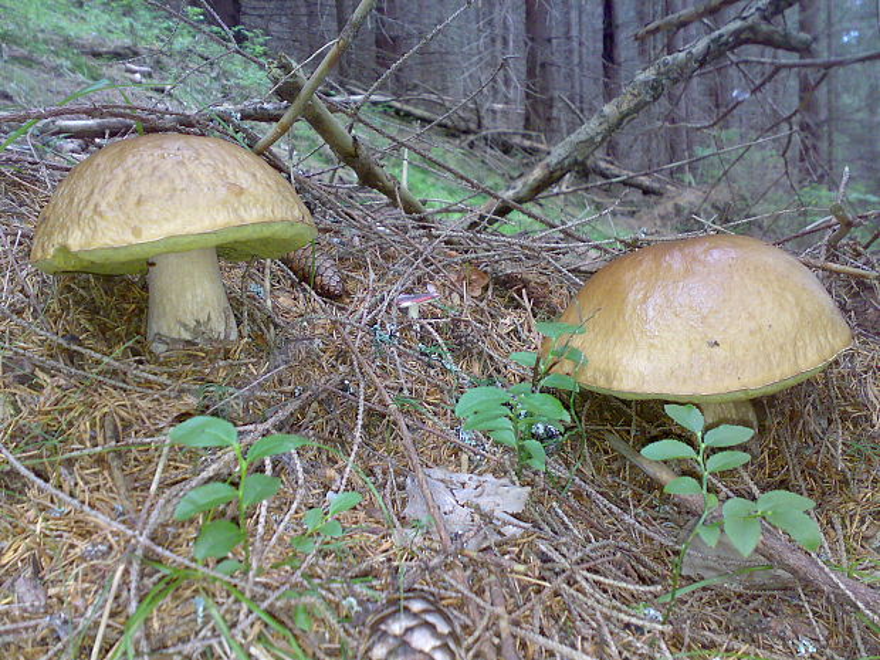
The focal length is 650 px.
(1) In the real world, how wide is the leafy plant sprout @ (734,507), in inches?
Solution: 3.2 inches
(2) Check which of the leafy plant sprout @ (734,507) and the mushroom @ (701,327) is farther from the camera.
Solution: The mushroom
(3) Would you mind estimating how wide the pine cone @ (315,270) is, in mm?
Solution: 29 millimetres
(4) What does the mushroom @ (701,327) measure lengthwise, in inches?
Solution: 6.5 inches
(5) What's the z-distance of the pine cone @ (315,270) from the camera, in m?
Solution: 0.520 metres
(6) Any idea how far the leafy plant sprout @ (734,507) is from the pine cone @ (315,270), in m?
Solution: 0.351 metres
